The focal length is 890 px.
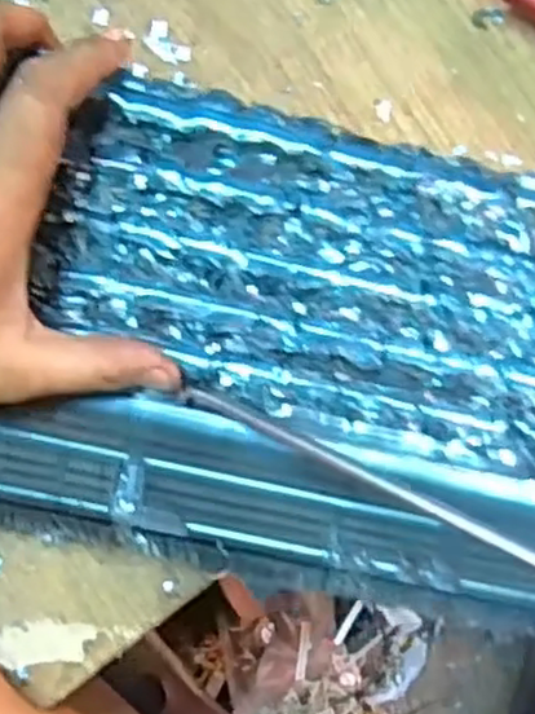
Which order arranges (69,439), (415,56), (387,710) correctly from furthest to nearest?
(387,710) > (415,56) > (69,439)

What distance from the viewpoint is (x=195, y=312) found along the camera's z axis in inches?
12.82

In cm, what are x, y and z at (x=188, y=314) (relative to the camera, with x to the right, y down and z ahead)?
(-2.8, -1.5, 32.5)

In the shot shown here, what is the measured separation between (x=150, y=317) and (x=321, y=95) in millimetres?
114

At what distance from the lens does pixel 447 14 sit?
0.35m

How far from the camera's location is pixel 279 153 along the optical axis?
312mm

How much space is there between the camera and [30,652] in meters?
0.35

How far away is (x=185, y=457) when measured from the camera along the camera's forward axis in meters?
0.32

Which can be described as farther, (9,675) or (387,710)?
(387,710)

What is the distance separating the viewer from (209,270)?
1.047 feet

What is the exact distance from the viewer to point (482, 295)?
32.3 centimetres

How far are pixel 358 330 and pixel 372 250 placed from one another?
0.098 ft

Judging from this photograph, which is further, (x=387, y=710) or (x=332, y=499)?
(x=387, y=710)

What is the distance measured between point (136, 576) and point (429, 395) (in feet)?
0.45

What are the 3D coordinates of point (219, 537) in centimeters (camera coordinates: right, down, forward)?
(-1.8, 6.8, 32.8)

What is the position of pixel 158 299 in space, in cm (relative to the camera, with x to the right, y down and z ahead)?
(-3.9, -2.0, 32.5)

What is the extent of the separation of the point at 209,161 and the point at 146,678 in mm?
421

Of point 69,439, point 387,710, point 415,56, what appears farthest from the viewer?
point 387,710

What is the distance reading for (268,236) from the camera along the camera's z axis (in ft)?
1.04

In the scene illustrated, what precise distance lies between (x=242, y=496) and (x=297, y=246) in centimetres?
9.3

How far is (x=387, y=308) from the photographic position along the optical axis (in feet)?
1.06

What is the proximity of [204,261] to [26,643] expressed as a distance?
0.17 m
